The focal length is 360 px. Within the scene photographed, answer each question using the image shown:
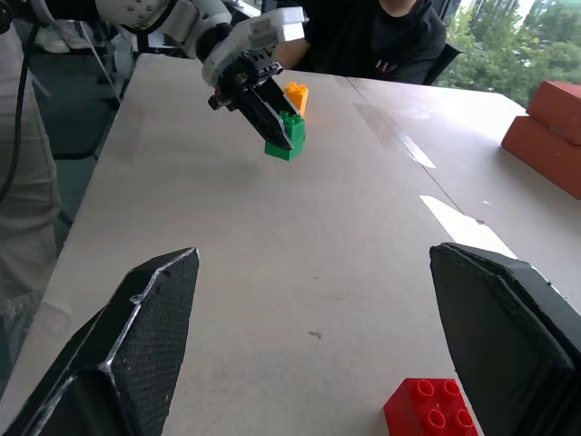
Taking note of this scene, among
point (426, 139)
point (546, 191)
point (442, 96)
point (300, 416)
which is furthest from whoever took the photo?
point (442, 96)

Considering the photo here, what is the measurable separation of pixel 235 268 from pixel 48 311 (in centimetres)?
12.7

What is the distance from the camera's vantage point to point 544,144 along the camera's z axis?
0.523 metres

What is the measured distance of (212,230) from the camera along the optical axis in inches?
12.24

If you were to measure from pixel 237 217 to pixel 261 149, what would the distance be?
133mm

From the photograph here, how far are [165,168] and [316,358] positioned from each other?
0.246 m

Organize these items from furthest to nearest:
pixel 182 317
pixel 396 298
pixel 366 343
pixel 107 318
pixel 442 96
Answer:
pixel 442 96, pixel 396 298, pixel 366 343, pixel 182 317, pixel 107 318

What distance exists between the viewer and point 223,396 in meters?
0.203

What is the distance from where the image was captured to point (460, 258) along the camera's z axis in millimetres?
85

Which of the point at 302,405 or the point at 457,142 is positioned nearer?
the point at 302,405

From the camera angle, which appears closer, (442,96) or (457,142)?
(457,142)

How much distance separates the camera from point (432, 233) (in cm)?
36.0

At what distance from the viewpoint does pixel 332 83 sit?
0.713 m

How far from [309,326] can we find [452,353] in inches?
6.69

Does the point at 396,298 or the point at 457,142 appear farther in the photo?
the point at 457,142

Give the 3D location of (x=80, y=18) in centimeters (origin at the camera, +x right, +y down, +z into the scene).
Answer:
(-19.8, -19.2, 34.2)

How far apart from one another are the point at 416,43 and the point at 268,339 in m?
0.906

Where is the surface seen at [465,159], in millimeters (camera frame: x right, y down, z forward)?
(262, -84, 515)

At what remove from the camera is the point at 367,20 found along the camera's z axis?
88.9 cm

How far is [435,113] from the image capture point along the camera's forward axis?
0.659 m

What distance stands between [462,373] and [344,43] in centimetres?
97.9

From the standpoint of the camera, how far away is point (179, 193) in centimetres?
34.4

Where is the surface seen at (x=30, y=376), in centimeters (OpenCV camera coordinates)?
(-14.0, 8.8, 19.5)
